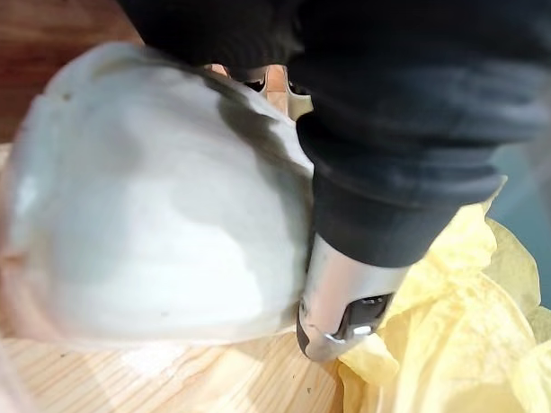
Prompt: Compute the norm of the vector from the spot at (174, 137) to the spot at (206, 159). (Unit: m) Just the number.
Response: 0.009

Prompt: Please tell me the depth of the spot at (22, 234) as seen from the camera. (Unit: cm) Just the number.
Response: 6.4

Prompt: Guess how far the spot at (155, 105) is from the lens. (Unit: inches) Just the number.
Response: 2.9

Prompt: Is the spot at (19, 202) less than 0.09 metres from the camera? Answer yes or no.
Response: yes

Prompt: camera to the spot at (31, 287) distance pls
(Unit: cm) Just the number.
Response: 6.5

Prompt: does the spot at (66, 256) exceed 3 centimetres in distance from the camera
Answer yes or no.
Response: yes

